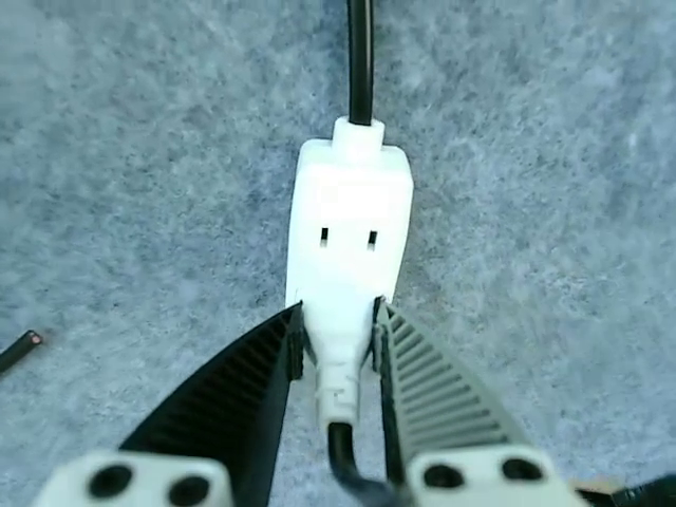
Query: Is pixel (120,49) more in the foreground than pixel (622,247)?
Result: yes
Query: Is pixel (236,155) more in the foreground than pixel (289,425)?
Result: yes
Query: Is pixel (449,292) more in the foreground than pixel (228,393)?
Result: no
